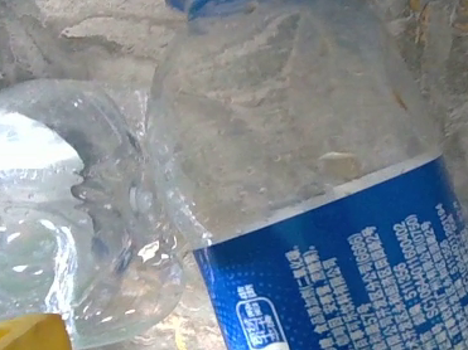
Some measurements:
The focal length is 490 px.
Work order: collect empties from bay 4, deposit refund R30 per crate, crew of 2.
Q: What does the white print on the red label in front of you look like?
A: The label is blue; its print looks like Chinese characters.
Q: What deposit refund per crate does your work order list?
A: R30 per crate
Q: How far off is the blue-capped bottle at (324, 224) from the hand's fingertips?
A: 2.7 cm
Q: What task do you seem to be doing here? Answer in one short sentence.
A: I seem to be reaching in to pick up plastic bottles.
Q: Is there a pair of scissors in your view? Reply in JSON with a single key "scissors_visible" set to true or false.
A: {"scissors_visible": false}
